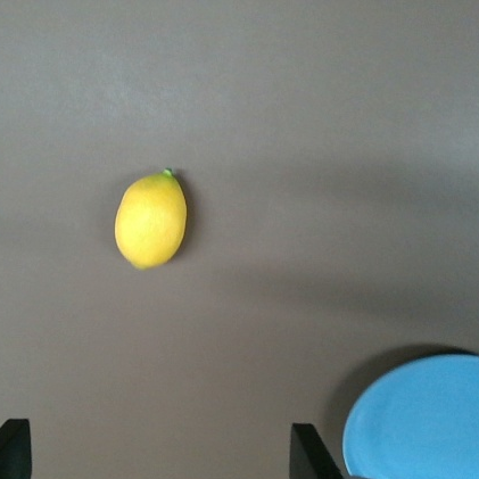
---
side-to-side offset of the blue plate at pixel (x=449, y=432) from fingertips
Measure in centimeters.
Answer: right: 27.5
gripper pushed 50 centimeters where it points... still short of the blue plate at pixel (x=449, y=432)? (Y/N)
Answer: N
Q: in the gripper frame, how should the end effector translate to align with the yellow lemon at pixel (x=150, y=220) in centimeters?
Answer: left: 2.3, up: 9.2
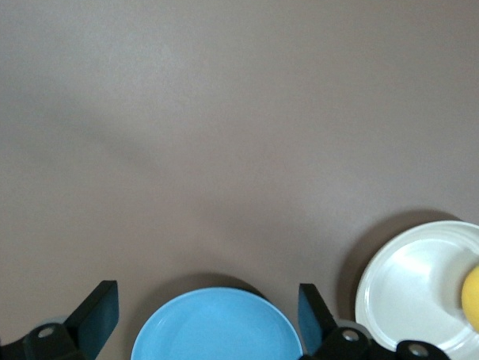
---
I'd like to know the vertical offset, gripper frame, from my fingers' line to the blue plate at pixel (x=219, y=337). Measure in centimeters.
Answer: down: 13.8
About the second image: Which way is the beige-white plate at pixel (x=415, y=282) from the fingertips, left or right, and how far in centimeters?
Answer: right: 23.3
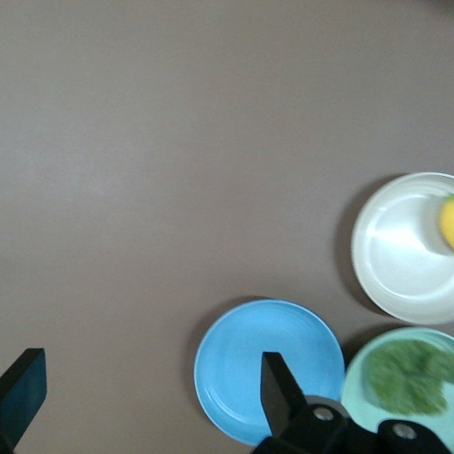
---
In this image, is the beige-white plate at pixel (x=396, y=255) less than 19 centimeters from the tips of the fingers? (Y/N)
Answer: N
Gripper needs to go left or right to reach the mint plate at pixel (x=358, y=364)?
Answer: right
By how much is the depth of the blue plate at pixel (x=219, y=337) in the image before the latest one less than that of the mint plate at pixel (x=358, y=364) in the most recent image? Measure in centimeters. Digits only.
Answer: 12.5
